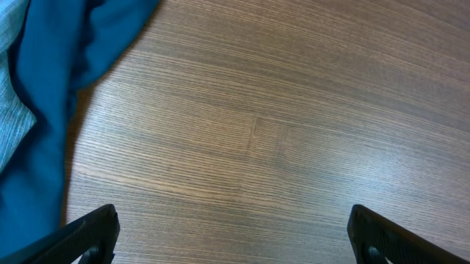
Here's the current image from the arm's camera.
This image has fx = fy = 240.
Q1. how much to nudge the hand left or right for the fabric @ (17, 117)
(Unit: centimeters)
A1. Left 16.9 cm.

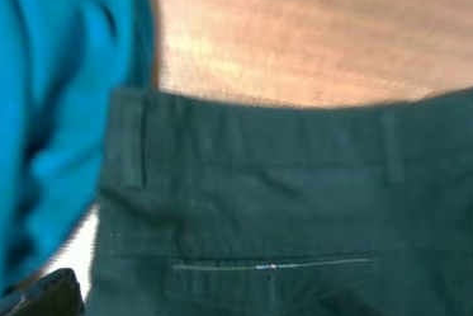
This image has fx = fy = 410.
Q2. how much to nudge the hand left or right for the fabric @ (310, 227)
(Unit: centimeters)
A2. Right 1.8 cm.

